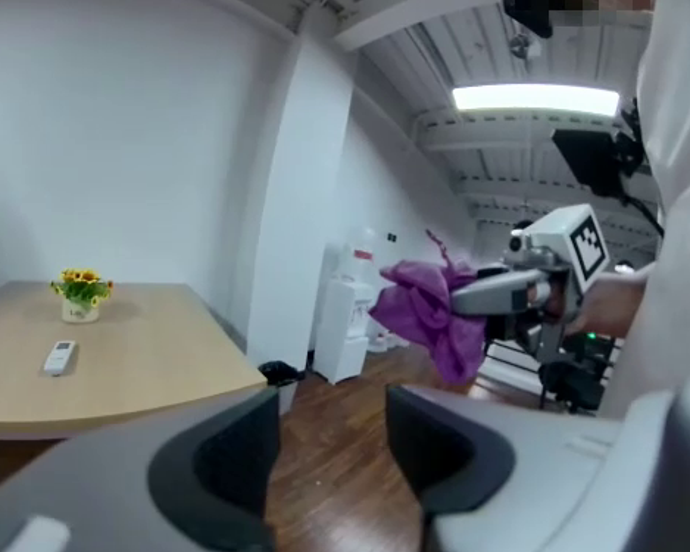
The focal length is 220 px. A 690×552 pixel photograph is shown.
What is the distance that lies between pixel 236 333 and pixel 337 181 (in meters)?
1.370

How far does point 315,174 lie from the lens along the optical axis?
4.184ft

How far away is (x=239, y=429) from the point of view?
7.0 cm

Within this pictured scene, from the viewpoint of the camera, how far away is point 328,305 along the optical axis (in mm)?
1627

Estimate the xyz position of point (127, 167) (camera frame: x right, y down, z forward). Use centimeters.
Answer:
(-102.3, -54.0, 70.3)

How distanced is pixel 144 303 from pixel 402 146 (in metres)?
2.606

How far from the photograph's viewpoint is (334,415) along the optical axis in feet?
4.049

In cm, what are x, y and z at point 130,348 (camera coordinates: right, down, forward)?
(-52.9, 18.2, 38.7)

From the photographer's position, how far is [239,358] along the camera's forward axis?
511 millimetres

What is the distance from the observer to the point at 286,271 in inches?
49.59

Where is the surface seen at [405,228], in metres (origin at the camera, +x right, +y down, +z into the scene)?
(0.707, -0.547, 2.552)

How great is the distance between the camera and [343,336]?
60.53 inches

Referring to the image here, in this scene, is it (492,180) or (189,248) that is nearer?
(189,248)

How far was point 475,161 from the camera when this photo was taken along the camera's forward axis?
2840 millimetres

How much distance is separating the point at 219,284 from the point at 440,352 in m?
1.293

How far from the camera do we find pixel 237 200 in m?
1.179

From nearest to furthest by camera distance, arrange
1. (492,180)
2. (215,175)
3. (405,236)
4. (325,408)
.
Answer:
(215,175)
(325,408)
(405,236)
(492,180)

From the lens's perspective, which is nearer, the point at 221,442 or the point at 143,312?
the point at 221,442

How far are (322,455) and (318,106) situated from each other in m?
1.974

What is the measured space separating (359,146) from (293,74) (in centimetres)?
90.2

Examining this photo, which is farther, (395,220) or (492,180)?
(492,180)

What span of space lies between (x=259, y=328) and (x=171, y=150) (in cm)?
109.7

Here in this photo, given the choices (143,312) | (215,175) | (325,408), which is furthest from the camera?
(325,408)
